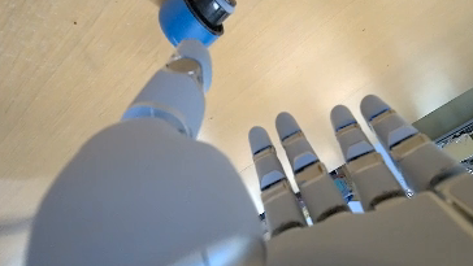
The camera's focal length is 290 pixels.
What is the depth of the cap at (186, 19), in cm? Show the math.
Actual span ≈ 3.0 cm
Edge pixels: (166, 34), (199, 11)
Span in pixels = √((199 - 166)² + (34 - 11)²) = 40 px
Distance = focal length × actual span / span in pixels = 290 × 3.0 / 40 = 21.8 cm
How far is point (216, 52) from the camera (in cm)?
30.3
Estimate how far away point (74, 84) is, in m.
0.256
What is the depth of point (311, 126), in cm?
65.0
